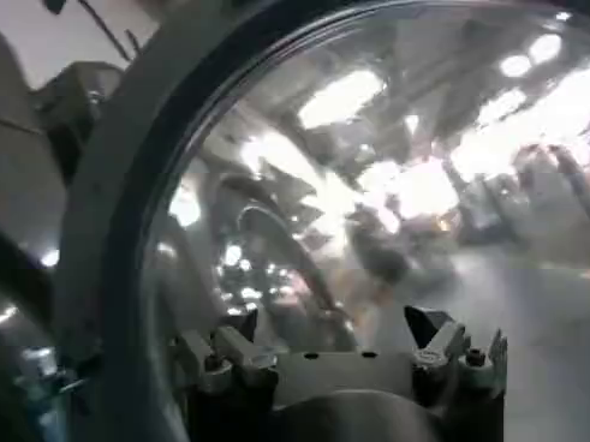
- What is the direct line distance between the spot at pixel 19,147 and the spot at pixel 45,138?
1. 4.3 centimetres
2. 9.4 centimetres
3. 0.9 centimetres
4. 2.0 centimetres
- 1.
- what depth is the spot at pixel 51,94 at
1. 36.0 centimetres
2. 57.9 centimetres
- 2.
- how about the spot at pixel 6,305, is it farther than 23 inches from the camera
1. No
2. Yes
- 1.
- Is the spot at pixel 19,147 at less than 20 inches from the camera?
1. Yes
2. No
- 1.
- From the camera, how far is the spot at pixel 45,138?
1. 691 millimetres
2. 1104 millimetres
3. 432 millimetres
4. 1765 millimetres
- 3.
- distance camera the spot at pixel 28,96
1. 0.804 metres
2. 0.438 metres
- 2.
